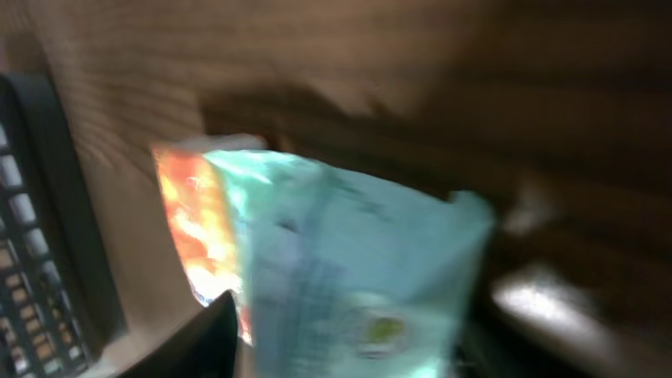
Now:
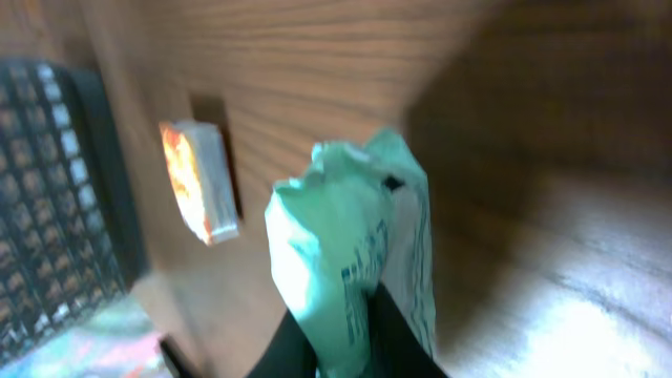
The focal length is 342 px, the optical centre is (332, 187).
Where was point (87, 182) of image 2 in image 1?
[36, 226]
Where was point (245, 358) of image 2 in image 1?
out of view
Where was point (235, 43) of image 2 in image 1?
out of view
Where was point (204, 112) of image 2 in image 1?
[227, 121]
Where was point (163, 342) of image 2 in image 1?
out of view
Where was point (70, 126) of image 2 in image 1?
[8, 152]
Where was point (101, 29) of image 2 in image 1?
[51, 14]
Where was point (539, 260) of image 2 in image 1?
out of view
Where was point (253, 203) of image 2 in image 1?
hidden
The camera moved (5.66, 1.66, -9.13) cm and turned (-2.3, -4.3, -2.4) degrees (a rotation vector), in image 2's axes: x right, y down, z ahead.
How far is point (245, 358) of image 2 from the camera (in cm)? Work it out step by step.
In image 1: out of view, so can't triangulate
Estimated depth ≈ 32.9 cm
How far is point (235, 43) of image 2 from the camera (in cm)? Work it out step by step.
In image 1: out of view, so can't triangulate
Estimated depth ≈ 18.3 cm
